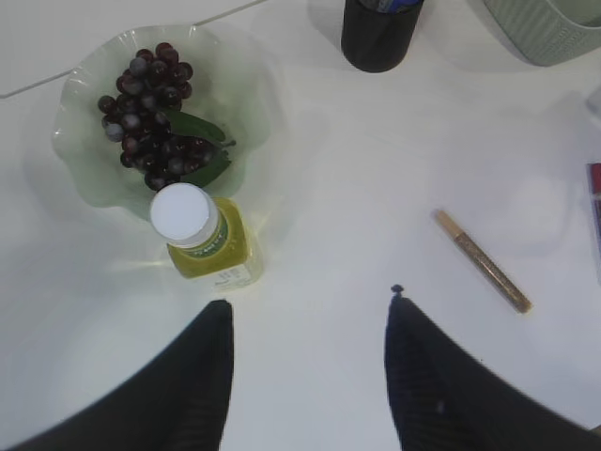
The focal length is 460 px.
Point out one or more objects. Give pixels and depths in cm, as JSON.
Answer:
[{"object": "pen holder", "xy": [377, 32], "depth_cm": 47.8}]

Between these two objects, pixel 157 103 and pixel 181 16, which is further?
pixel 181 16

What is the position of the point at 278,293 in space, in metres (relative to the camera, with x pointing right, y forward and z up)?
(-0.023, 0.481, -0.087)

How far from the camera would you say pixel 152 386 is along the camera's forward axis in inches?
3.09

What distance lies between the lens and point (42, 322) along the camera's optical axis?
0.476 m

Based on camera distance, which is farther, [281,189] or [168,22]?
[168,22]

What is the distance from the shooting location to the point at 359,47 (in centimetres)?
51.6

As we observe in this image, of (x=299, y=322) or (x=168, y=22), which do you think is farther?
(x=168, y=22)

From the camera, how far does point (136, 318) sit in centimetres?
47.6

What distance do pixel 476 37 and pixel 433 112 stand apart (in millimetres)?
115

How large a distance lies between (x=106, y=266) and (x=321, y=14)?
387 millimetres

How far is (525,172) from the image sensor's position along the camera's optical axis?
0.513 meters

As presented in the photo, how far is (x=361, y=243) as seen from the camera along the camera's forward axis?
1.618 ft

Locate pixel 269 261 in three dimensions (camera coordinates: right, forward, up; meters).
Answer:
(-0.033, 0.490, -0.055)

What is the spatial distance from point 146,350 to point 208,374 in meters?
0.413

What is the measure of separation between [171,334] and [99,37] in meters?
0.368

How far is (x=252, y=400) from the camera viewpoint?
0.453m

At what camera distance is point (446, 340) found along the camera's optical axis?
3.78 inches
